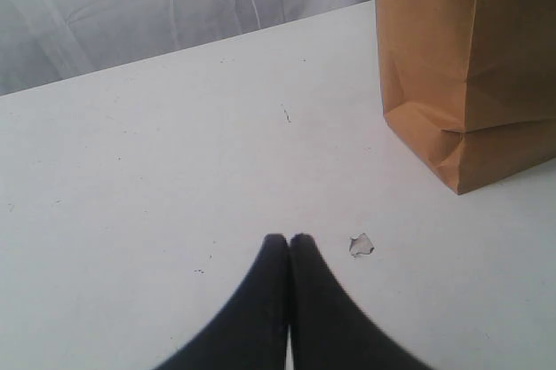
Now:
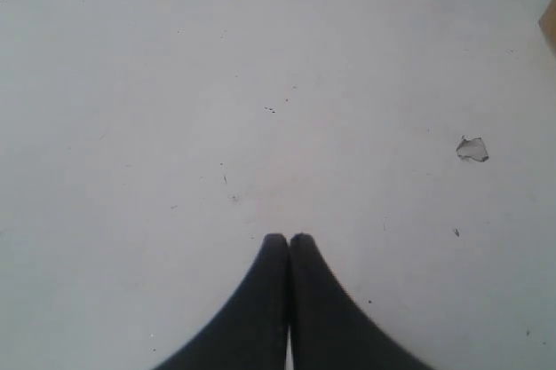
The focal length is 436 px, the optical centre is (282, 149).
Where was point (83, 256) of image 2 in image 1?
out of view
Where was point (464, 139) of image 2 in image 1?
[352, 239]
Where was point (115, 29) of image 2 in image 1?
[50, 244]
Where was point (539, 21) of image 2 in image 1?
[383, 116]
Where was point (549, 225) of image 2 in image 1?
[429, 290]
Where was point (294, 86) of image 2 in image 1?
[213, 240]
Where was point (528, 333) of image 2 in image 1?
out of view
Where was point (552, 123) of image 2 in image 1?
[412, 200]
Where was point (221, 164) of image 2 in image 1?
[170, 337]
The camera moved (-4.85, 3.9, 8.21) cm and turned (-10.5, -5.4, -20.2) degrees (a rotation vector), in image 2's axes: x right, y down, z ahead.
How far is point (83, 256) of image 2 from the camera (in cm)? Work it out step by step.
In image 1: out of view, so can't triangulate
Depth by eye ≈ 24.6 cm
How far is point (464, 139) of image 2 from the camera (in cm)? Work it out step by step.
In image 1: (352, 239)
Lens distortion: small
Corrected for the turn = (352, 239) rotated by (10.5, 5.4, 20.2) degrees = (370, 186)
Shift in x = 370 - 464 = -94 px
Pixels from centre = 370 - 282 = 88 px
Depth = (focal length · move right - pixels from centre · move ahead) / shift = (436 · (-4.85) - 88 · 8.21) / (-94) = (-2114.6 - 722.48) / (-94) = -2837.08 / (-94) = 30.2 cm
